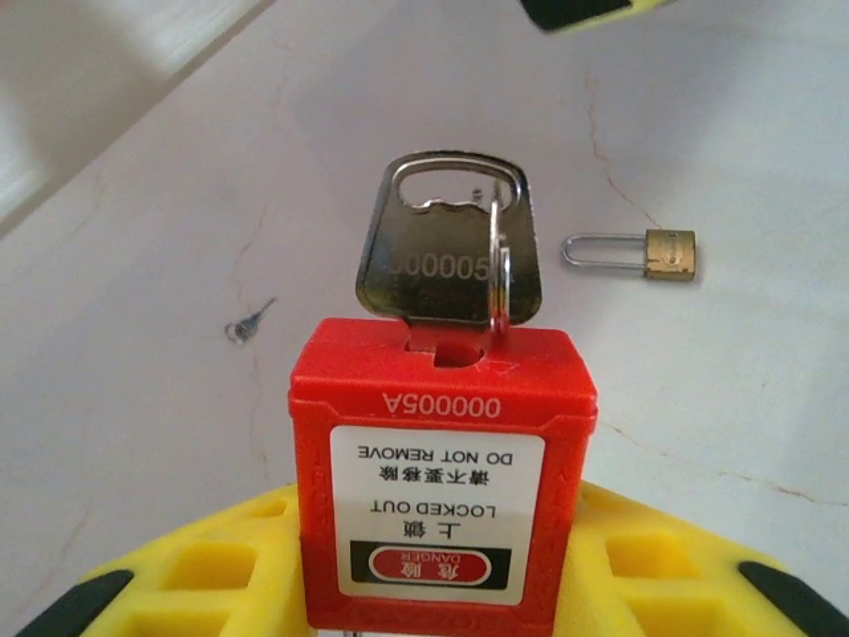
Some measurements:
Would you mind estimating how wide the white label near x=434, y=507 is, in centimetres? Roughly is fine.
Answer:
3 centimetres
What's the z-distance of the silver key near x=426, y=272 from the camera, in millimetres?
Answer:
71 millimetres
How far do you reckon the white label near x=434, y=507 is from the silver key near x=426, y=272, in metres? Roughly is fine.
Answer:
0.03 metres
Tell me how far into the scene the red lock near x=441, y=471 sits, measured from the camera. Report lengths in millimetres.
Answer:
67 millimetres
